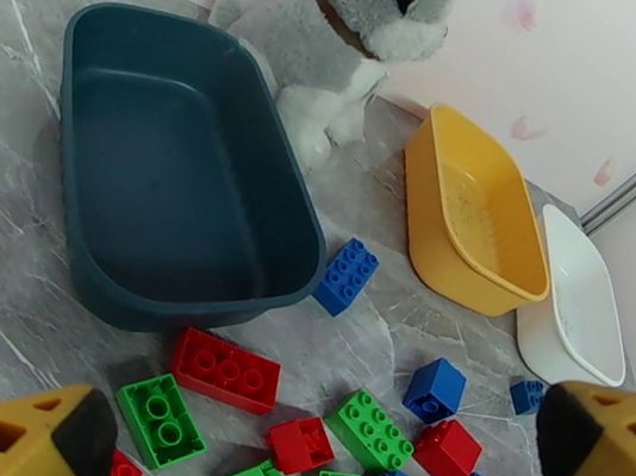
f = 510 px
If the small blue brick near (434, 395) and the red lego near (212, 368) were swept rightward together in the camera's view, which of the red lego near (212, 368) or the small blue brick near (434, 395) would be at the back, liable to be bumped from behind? the red lego
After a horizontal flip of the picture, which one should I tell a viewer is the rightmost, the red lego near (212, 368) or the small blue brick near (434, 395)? the red lego
